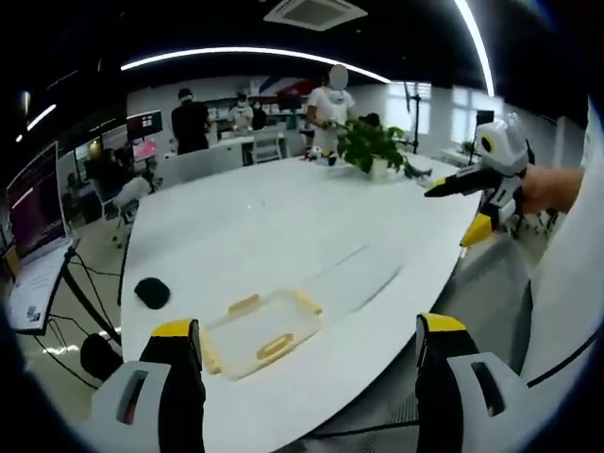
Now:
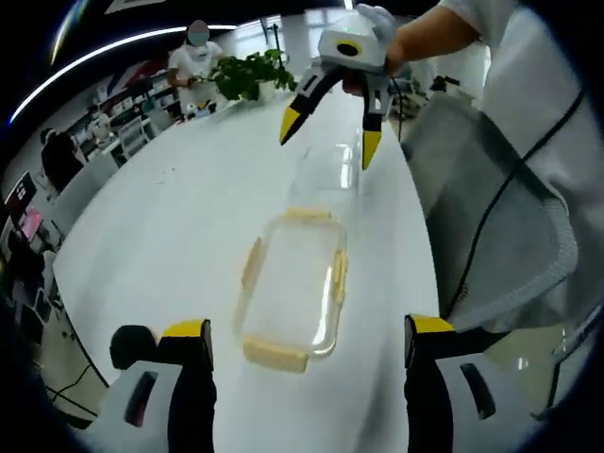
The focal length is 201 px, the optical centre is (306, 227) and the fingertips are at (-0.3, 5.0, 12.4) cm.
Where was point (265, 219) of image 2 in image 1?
[280, 284]
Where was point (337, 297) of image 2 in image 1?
[261, 360]
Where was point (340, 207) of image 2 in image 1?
[333, 310]
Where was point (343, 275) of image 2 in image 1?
[282, 351]
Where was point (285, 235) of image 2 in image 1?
[280, 305]
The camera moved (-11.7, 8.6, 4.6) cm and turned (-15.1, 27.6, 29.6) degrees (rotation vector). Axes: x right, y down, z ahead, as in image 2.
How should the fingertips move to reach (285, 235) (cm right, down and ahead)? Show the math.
In image 1: (280, 305)
Lens distortion: small
Without the rotation = (280, 305) rotated by (15.1, -27.6, -29.6) degrees = (212, 285)
Shift in x = 212 - 285 = -73 px
Pixels from centre = 212 - 306 = -94 px
Depth = (focal length · move right - pixels from centre · move ahead) / shift = (201 · (-11.7) - (-94) · 4.6) / (-73) = (-2351.7 - (-432.4)) / (-73) = -1919.3 / (-73) = 26.3 cm
Right of the camera = (x - centre x) · depth / focal length = (285 - 306) · 26.3 / 201 = -2.7 cm
Down from the camera = (y - centre y) · depth / focal length = (235 - 227) · 26.3 / 201 = 1.0 cm
Offset = (right, down, depth) - fingertips = (-2.7, 1.0, 26.3) - (-0.3, 5.0, 12.4) = (-2.4, -4.0, 13.9) cm
Is that point where the fingertips would close? no
